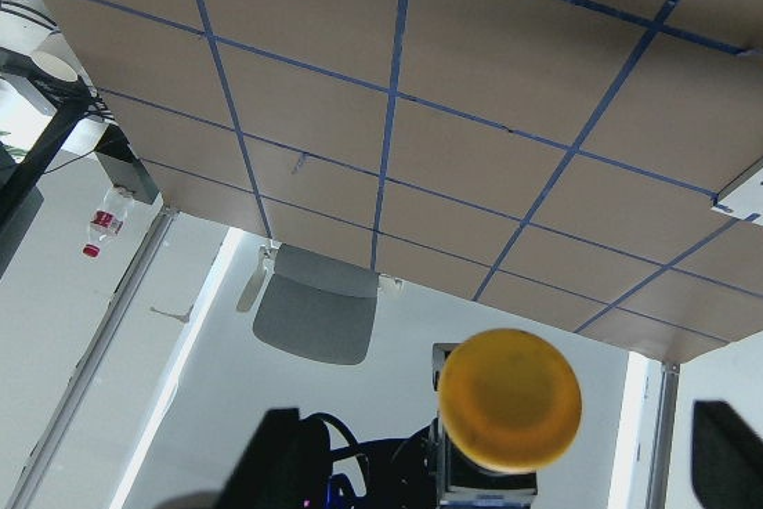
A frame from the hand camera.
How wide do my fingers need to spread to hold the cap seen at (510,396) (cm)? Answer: Just about 4.1 cm.
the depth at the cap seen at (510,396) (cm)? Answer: 18.2 cm or so.
